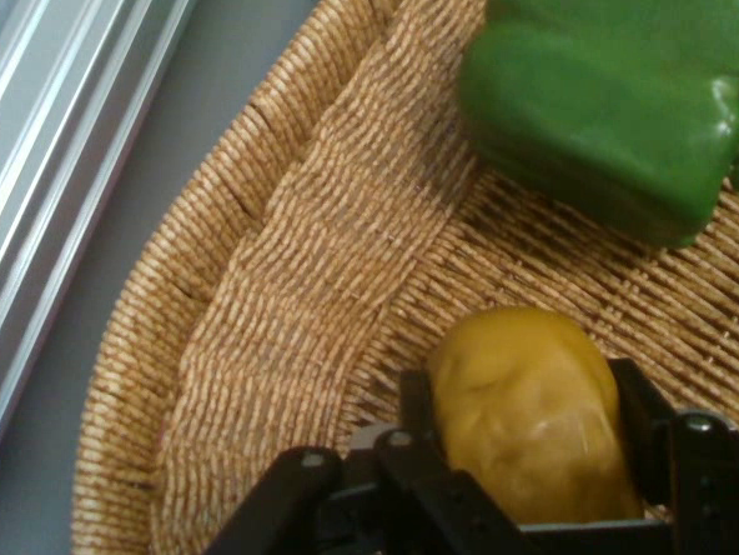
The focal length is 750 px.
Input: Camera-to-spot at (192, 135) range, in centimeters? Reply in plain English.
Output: That's 34.5 cm.
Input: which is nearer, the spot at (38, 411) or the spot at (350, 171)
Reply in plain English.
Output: The spot at (350, 171) is in front.
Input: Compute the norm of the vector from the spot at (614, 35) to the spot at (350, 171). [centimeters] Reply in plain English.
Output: approx 8.8 cm
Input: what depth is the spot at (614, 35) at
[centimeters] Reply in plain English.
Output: Depth: 19.7 cm.
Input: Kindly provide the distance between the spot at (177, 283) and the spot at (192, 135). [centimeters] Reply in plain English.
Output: They're about 14.2 cm apart.
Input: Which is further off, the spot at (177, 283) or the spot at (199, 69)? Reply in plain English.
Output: Probably the spot at (199, 69).
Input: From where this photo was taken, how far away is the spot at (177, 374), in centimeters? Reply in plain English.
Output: I'd estimate 22.7 cm.
